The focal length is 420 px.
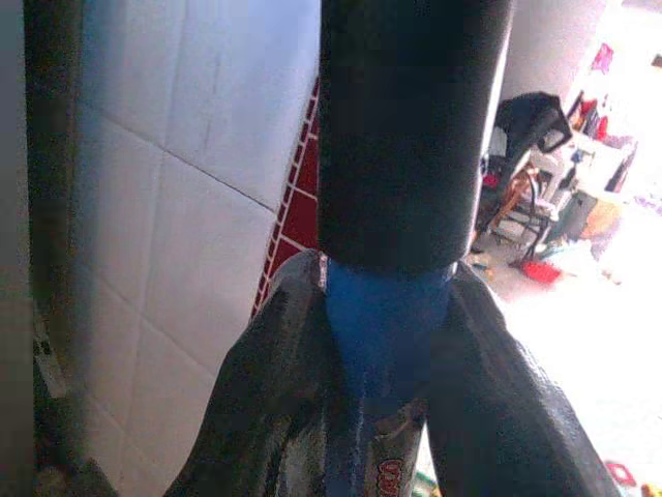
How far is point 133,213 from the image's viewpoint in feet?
1.69

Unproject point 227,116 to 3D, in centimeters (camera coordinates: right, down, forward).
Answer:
(-9.8, -11.9, 39.8)

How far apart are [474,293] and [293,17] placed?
332 mm

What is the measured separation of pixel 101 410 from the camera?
27.52 inches

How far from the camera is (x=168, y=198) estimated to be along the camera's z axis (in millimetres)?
473

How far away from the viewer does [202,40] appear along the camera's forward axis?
396 millimetres

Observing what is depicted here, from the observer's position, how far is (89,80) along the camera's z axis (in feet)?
1.67

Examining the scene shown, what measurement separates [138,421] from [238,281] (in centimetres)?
35.9

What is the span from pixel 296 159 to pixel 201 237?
0.531 feet

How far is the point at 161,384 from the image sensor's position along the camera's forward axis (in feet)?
1.85

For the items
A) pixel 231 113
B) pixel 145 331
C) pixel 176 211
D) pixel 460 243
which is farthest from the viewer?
pixel 145 331

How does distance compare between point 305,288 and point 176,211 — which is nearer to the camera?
point 305,288

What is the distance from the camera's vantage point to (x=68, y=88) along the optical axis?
519 millimetres

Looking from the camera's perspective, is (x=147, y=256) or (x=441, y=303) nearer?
(x=441, y=303)

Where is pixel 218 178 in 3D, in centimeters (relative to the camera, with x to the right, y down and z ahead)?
(-11.2, -6.4, 42.1)

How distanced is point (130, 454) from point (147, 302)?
0.30 metres

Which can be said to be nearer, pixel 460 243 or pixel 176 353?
pixel 460 243

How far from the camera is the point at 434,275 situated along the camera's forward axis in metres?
0.06

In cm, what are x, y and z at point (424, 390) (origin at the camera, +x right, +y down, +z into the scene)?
(1.6, 2.5, 7.2)

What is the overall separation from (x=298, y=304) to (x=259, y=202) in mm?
342

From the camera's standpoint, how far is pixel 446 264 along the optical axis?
6.1 cm

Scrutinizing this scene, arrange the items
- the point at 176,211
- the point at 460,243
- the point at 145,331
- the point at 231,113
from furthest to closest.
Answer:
the point at 145,331
the point at 176,211
the point at 231,113
the point at 460,243

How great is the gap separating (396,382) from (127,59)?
50.9 centimetres
